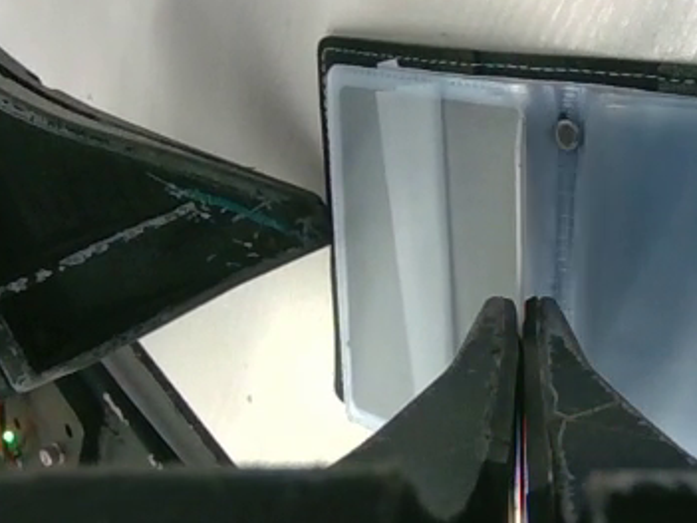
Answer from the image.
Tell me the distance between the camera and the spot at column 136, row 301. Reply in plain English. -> The camera is 0.23 m from the spot at column 136, row 301.
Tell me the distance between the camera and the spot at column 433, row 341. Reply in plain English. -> The camera is 0.21 m from the spot at column 433, row 341.
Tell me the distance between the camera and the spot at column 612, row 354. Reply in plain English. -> The camera is 0.18 m from the spot at column 612, row 354.
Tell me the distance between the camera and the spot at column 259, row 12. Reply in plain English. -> The camera is 0.25 m from the spot at column 259, row 12.
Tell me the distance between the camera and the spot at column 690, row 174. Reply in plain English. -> The camera is 0.15 m from the spot at column 690, row 174.
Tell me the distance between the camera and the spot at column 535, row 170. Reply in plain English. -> The camera is 0.18 m from the spot at column 535, row 170.
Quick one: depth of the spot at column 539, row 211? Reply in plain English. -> Maybe 0.18 m.
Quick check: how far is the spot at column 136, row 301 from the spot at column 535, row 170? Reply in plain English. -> roughly 0.11 m
